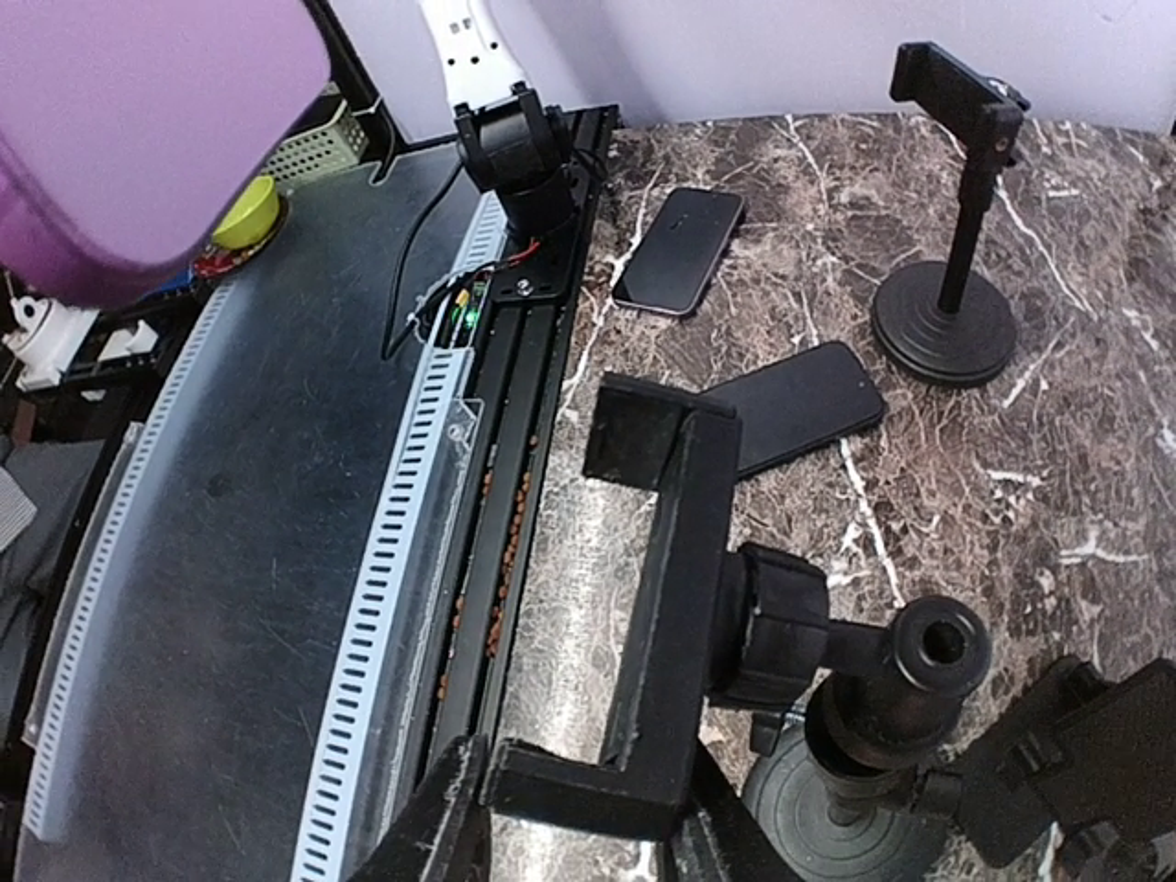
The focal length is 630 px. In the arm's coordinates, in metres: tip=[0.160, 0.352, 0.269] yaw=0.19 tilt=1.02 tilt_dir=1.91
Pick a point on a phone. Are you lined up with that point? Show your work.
Phone: pixel (667, 274)
Going straight down, the gripper lands at: (572, 762)
Offset right in the picture ~ 0.016 m
Offset up in the picture ~ 0.365 m
Picture right, in the arm's axes = (cos(yaw), sin(yaw)) = (cos(0.19), sin(0.19)) = (0.982, 0.189)
Picture up, in the arm's axes = (-sin(yaw), cos(yaw)) = (-0.189, 0.982)
Move = offset right * picture right + offset up * picture up = 0.016 * (0.982, 0.189) + 0.365 * (-0.189, 0.982) = (-0.053, 0.361) m
Target = tip + move = (0.160, 0.352) + (-0.053, 0.361) = (0.107, 0.713) m
Length of the move = sqrt((-0.053)**2 + 0.361**2) = 0.365 m
Lined up (within 0.02 m)? 0.365 >= 0.02, so no
